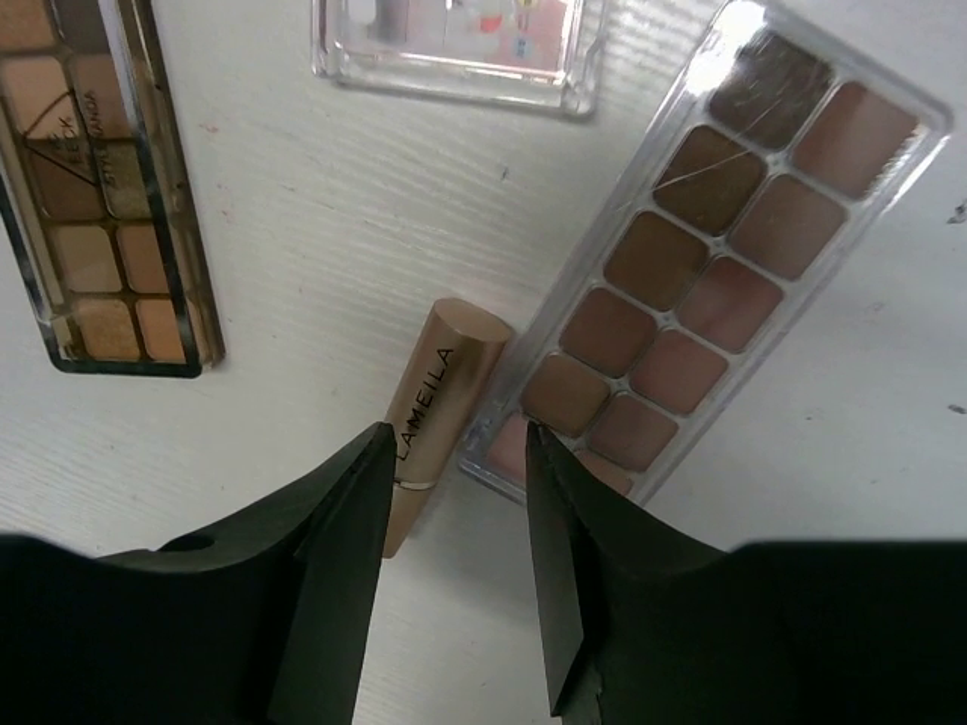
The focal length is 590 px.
Prompt: In order to align with the long brown eyeshadow palette located at 783,142, should the arm translate left or right?
Response: right

Prompt: How far ahead along the tool axis is the long brown eyeshadow palette located at 783,142 from the TCP (cm)?
Response: 3.9 cm

